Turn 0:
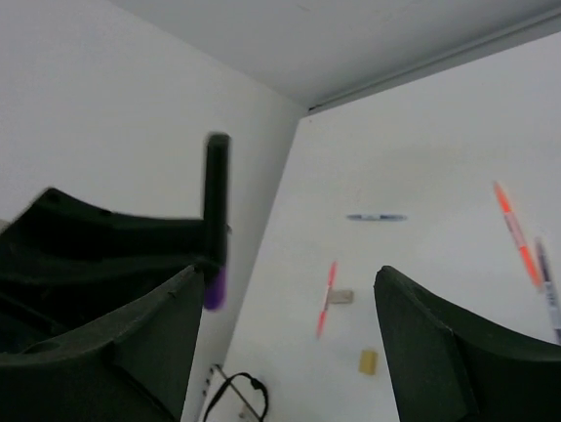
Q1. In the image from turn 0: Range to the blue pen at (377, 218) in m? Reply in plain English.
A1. Roughly 0.659 meters from the viewpoint.

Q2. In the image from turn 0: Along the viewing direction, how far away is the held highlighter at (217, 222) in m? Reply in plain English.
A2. 0.207 meters or so.

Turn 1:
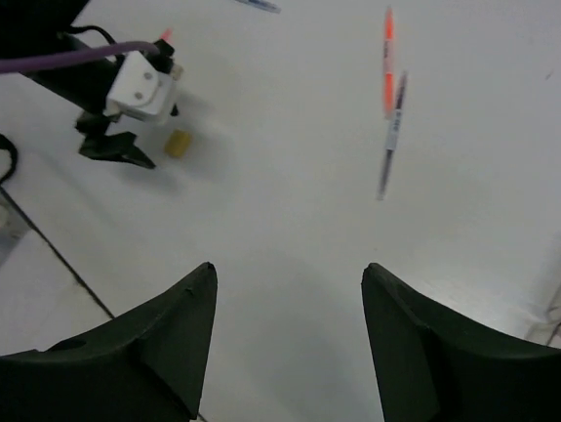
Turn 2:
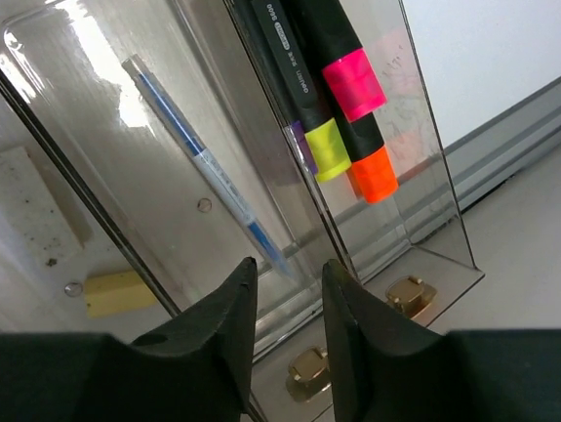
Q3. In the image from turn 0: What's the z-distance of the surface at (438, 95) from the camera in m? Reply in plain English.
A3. The depth is 0.625 meters.

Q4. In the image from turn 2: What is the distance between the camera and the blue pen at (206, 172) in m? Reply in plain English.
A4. Somewhere near 0.214 meters.

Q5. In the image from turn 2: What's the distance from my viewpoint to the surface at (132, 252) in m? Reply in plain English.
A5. Roughly 0.151 meters from the viewpoint.

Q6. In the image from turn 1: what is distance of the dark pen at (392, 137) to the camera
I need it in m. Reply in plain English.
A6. 0.405 meters, roughly.

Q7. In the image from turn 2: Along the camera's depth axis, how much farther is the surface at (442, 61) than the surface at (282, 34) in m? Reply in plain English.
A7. About 0.067 meters further away.

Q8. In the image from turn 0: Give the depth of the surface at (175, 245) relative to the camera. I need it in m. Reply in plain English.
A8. About 0.244 meters from the camera.

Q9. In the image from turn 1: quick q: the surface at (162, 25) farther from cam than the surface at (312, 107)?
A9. yep

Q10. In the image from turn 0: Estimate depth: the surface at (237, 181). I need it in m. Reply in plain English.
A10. The surface at (237, 181) sits about 1.088 meters away.

